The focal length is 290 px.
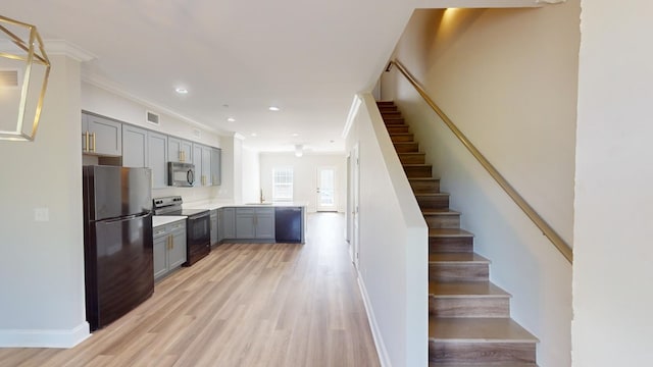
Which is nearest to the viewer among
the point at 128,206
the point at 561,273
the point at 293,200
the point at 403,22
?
the point at 561,273

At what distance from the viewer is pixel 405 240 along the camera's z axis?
1622 mm

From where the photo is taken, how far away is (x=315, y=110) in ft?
15.1

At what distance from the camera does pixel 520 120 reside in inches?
80.7

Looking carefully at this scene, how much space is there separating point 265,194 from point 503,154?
1046cm

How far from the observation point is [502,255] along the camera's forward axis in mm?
2277

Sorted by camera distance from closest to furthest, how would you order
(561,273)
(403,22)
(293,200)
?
(561,273), (403,22), (293,200)

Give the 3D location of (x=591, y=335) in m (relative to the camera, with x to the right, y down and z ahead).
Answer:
(0.44, 0.26, 0.49)

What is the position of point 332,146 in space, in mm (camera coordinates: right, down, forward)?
(183, -1216, 9547)

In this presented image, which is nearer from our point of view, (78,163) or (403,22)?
(403,22)

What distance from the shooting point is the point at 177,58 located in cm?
264

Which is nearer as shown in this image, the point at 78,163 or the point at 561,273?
the point at 561,273

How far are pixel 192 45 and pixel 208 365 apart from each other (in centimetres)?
257

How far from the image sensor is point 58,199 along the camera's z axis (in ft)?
8.36

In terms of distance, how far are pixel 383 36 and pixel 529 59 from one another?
39.7 inches

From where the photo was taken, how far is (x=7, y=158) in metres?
2.54

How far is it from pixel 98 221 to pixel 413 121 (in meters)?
3.99

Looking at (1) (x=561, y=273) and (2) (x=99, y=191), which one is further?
(2) (x=99, y=191)

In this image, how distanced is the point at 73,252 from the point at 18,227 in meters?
0.52

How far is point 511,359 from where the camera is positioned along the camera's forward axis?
1903 millimetres

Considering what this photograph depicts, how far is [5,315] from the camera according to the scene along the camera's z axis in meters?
2.58

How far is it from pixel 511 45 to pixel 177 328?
12.4ft

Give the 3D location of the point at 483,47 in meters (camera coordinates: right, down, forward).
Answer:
(1.33, -1.16, 2.49)
